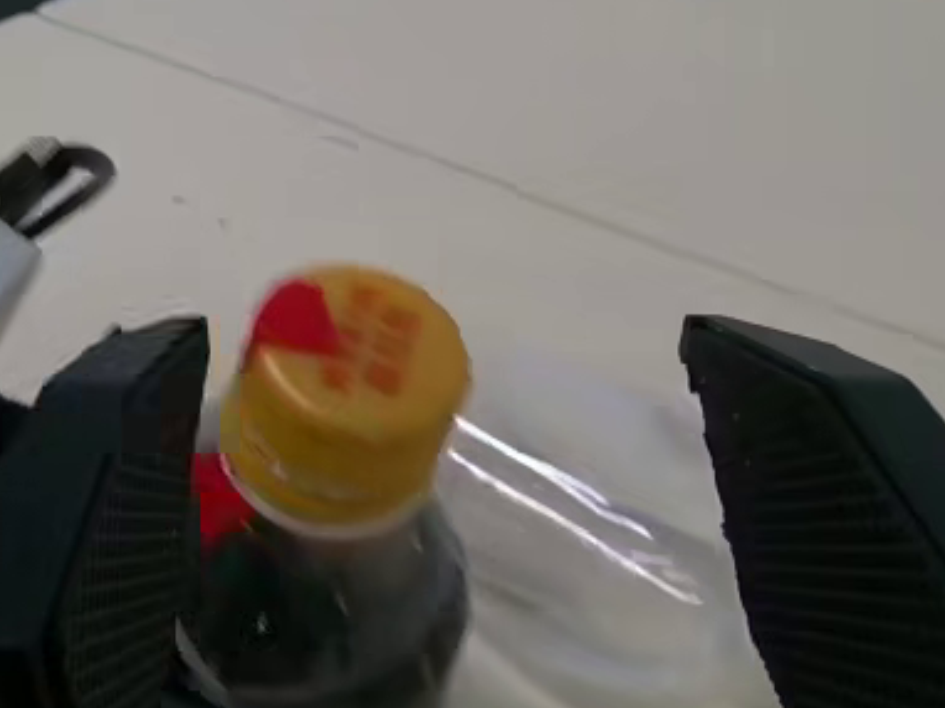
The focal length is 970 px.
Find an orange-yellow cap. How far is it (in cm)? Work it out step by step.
Pixel: (350, 389)
Opposite edges: (299, 518), (392, 275)
Size in pixels = √((392 − 299)² + (518 − 275)²) = 260 px
Real size ≈ 3.4 cm
Depth = focal length × real size / size in pixels = 970 × 3.4 / 260 = 12.7 cm
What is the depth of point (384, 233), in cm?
40.9
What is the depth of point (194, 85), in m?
0.553
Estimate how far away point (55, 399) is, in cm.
7.7
